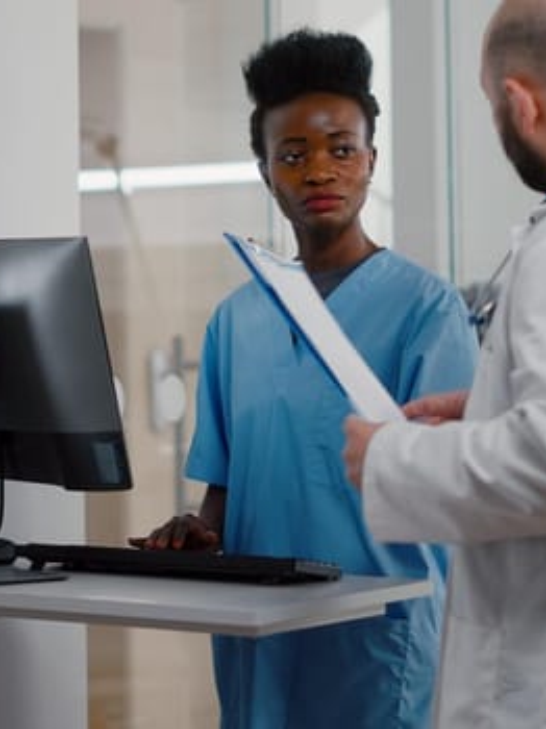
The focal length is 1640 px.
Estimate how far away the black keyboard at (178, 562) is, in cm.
187.2
